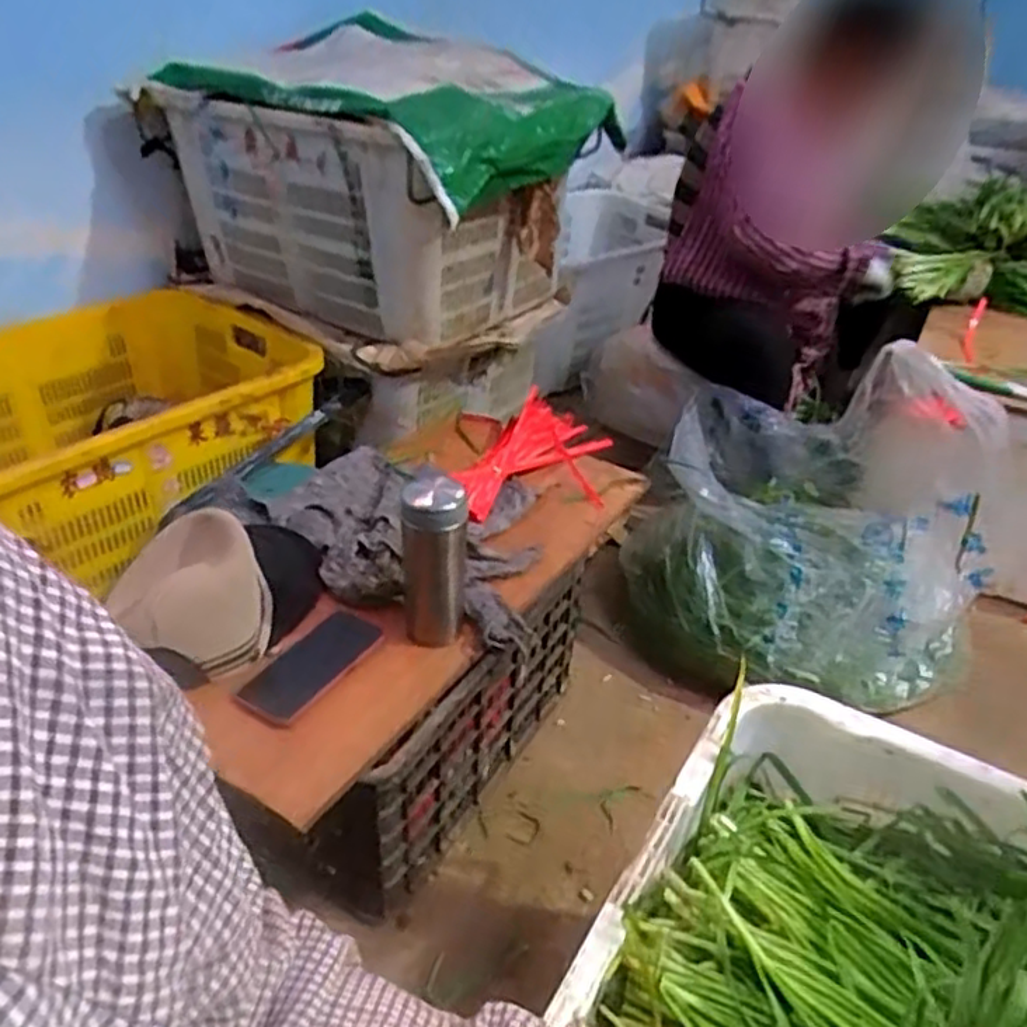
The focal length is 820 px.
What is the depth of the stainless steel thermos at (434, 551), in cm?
89.9
